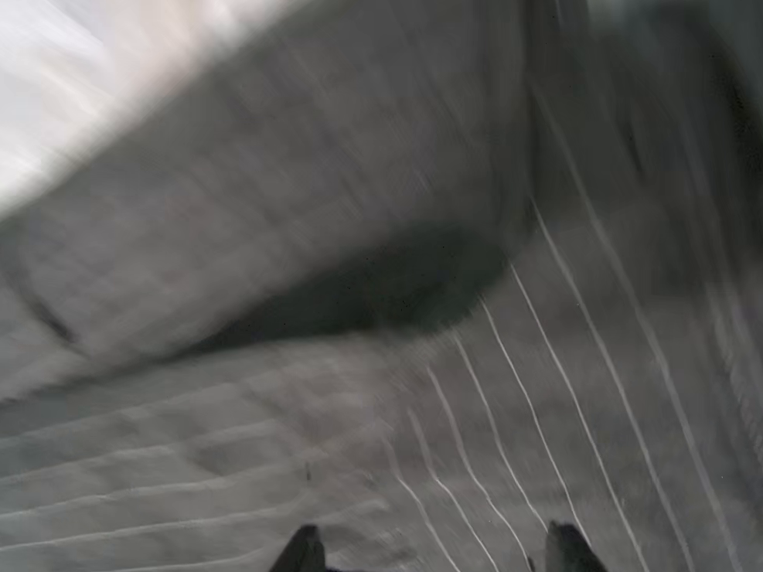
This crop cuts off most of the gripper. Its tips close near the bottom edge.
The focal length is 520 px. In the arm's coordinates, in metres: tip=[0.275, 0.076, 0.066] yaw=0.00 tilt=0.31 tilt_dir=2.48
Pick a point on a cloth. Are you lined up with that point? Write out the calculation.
Cloth: pixel (450, 287)
Spot straight below the gripper: (469, 402)
Error right in the picture ~ -0.006 m
Error up in the picture ~ 0.030 m
Picture right, in the arm's axes = (cos(yaw), sin(yaw)) = (cos(0.00), sin(0.00)) = (1.000, 0.000)
Picture up, in the arm's axes = (-sin(yaw), cos(yaw)) = (0.000, 1.000)
Move = error right * picture right + error up * picture up = -0.006 * (1.000, 0.000) + 0.030 * (0.000, 1.000) = (-0.006, 0.030) m
Target = tip + move = (0.275, 0.076) + (-0.006, 0.030) = (0.269, 0.106) m
Length of the move = sqrt((-0.006)**2 + 0.030**2) = 0.031 m
Lined up (within 0.02 m)? 0.031 >= 0.02, so no
